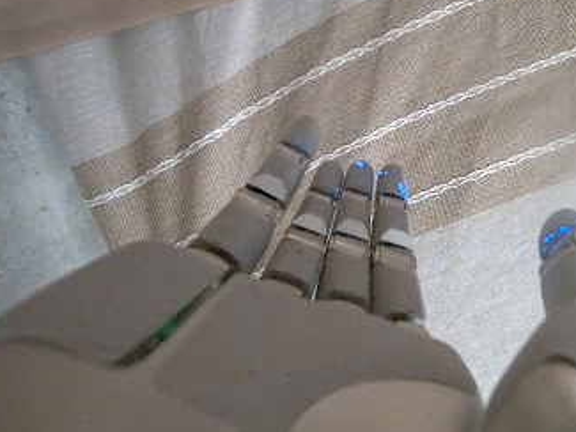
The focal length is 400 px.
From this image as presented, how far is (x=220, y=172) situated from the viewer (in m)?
0.623

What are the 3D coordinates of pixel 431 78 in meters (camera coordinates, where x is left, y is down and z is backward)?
(-0.196, -0.174, -0.509)

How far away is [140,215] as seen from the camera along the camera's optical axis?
0.681 meters

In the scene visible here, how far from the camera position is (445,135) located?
20.42 inches

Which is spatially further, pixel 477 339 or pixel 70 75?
pixel 70 75

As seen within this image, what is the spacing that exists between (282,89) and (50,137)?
0.387m

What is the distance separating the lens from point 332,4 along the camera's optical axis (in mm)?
522

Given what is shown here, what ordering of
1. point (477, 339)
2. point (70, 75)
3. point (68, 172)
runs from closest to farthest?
point (477, 339), point (70, 75), point (68, 172)

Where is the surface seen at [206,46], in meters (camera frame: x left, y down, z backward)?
(0.105, -0.217, -0.586)

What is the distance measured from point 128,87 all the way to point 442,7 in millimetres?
455

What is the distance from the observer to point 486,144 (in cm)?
50.6

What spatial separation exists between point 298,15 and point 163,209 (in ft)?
1.100

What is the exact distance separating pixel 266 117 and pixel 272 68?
6.3 cm

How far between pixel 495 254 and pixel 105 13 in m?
0.579

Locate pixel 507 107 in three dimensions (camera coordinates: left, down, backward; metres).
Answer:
(-0.300, -0.139, -0.489)

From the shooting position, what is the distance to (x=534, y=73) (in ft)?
1.547

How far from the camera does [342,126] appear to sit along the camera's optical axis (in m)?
0.548

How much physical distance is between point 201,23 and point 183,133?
143 millimetres

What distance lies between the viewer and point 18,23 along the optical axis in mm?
519

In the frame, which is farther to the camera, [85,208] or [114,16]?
[85,208]

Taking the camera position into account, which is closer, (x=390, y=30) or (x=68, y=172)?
(x=390, y=30)

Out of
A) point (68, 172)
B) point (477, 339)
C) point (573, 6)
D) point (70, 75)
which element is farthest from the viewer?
point (68, 172)

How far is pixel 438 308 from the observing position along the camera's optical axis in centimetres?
57.3
